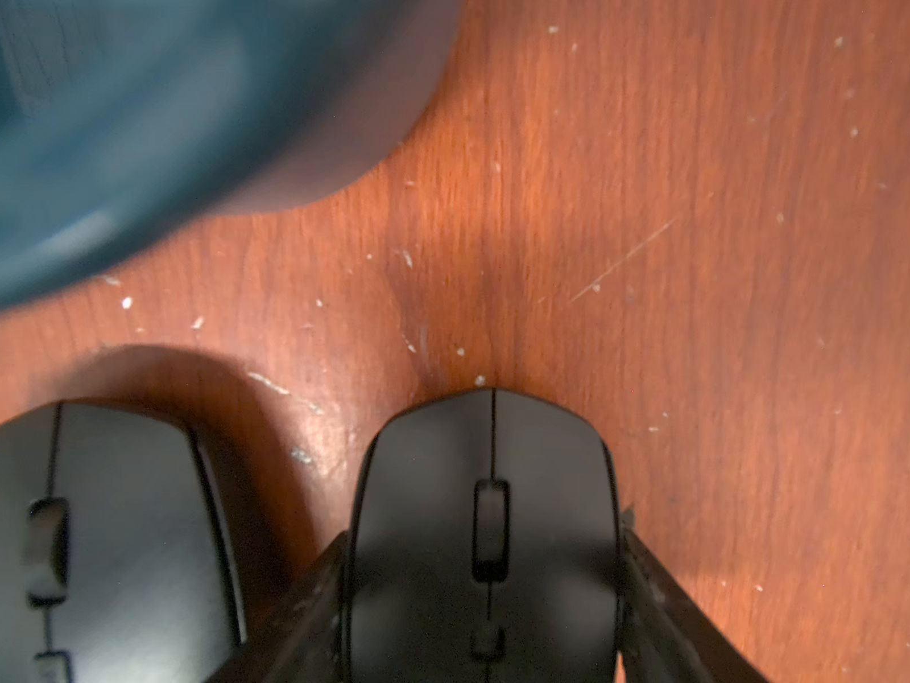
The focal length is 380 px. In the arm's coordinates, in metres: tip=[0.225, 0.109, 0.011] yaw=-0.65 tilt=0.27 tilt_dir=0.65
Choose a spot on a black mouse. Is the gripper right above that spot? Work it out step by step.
Black mouse: at (103, 553)
Spot straight below the gripper: (497, 557)
Error right in the picture ≈ -0.073 m
Error up in the picture ≈ 0.020 m
Picture right, in the arm's axes = (cos(yaw), sin(yaw)) = (cos(-0.65), sin(-0.65)) = (0.796, -0.605)
Picture up, in the arm's axes = (-sin(yaw), cos(yaw)) = (0.605, 0.796)
Move = error right · picture right + error up · picture up = -0.073 · (0.796, -0.605) + 0.020 · (0.605, 0.796) = (-0.046, 0.060) m
New position = tip + move = (0.225, 0.109) + (-0.046, 0.060) = (0.179, 0.169) m
Distance to move = √((-0.046)² + 0.060²) = 0.076 m
Lined up (within 0.02 m)? 0.076 ≥ 0.02, so no
